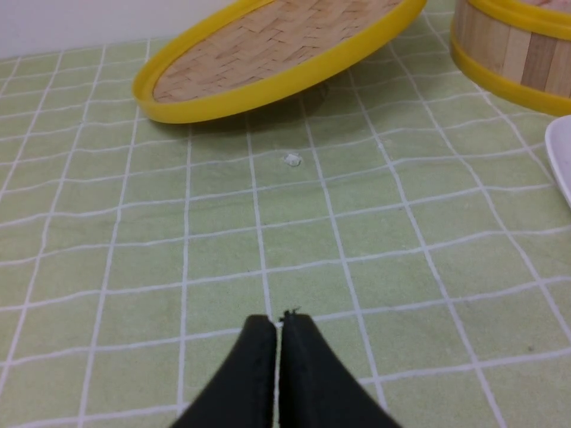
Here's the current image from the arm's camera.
Let me know how far beyond the spot at pixel (x=380, y=326) the spot at pixel (x=161, y=81) sits along the viewing direction. Use metres.
0.201
Depth reading at the spot at pixel (x=426, y=320)? Use metres.
0.283
Is the spot at pixel (x=529, y=274) or is the spot at pixel (x=289, y=116) the farther one from the camera?
spot at pixel (x=289, y=116)
Tell me the distance from the viewpoint to the spot at pixel (x=276, y=285). Use metres.
0.308
What depth would a depth sensor at the camera report for the spot at pixel (x=513, y=78)? Use metres.
0.417
I need the actual distance from the spot at pixel (x=380, y=326) to the spot at pixel (x=276, y=285), not the on-screen one. Use metres.
0.063
